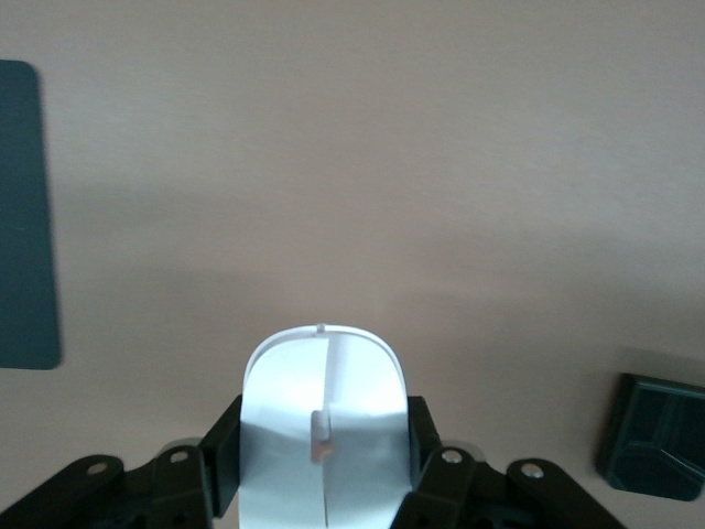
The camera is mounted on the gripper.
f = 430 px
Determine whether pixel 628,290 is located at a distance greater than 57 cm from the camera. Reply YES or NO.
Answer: NO
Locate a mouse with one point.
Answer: 324,424
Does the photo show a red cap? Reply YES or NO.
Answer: NO
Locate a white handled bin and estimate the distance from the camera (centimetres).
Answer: I don't see a white handled bin.
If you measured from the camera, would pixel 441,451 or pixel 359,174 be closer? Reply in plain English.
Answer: I'd say pixel 441,451.
